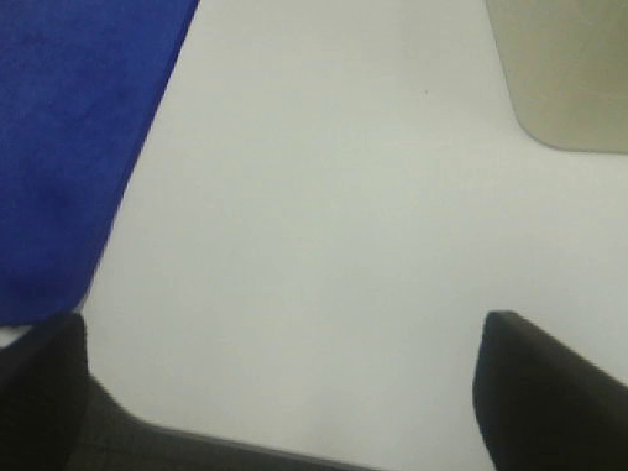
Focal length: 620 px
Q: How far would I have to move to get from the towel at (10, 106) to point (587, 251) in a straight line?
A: 39.6 centimeters
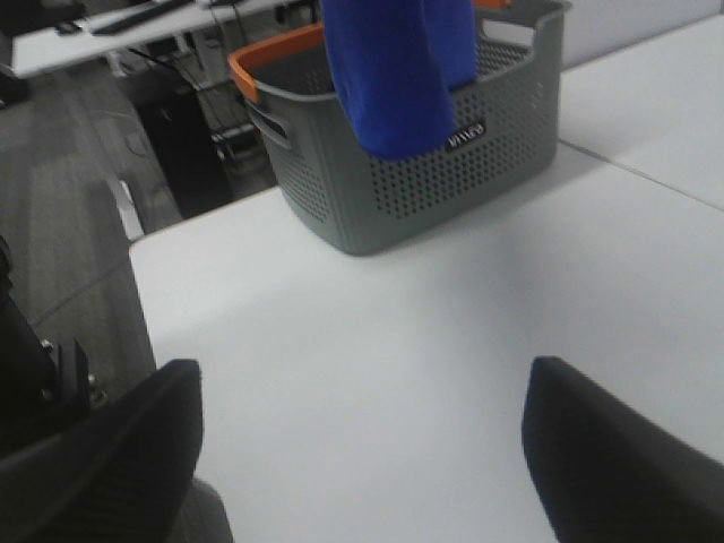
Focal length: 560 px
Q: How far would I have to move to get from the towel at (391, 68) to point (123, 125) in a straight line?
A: 314.8 centimeters
